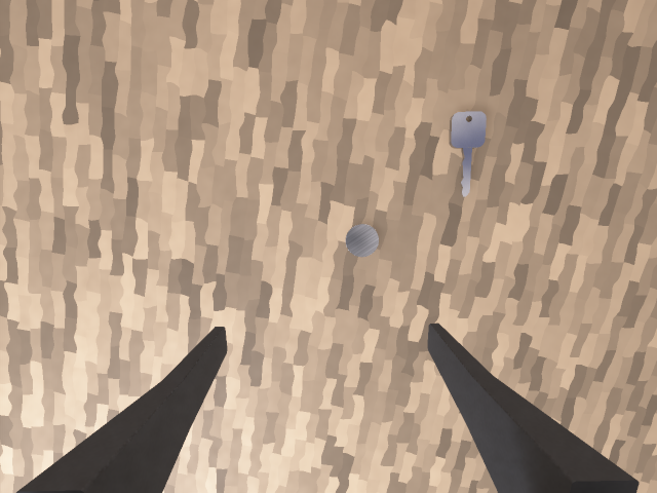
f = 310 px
(1) Tell me the distance from the camera to the coin near (361, 240). Give it in cm. Use a full sentence.
Solution: In this image, the depth of the coin near (361, 240) is roughly 22.2 centimetres.
(2) how far away is the key near (467, 141) from the camera in this shot
Give it in cm. Use a full sentence.
Solution: The key near (467, 141) appears at a camera distance of 20.9 centimetres.
(3) Depth reading at the point at (275, 480) (cm)? Use a full sentence.
Solution: From where the picture was taken, the point at (275, 480) is about 26.0 centimetres away.
(4) Looking at this photo, what's the depth of the point at (296, 151) (cm)? Use a full sentence.
Solution: The point at (296, 151) lies at roughly 21.3 centimetres from the camera.
(5) what is distance of the point at (542, 252) to the camera
Give it in cm. Use a full sentence.
Solution: The point at (542, 252) lies at roughly 22.6 centimetres from the camera.
(6) Camera-to-point at (462, 63) range (cm)? Use a full sentence.
Solution: The camera is separated from the point at (462, 63) by 20.3 centimetres.
(7) Depth estimate for the point at (540, 60), please. Give it in cm. Use a full sentence.
Solution: The range from the camera to the point at (540, 60) is 20.3 centimetres.
(8) Please report the distance between the lens and the point at (50, 261). Give it in cm. Use a full sentence.
Solution: The depth of the point at (50, 261) is 22.6 centimetres.
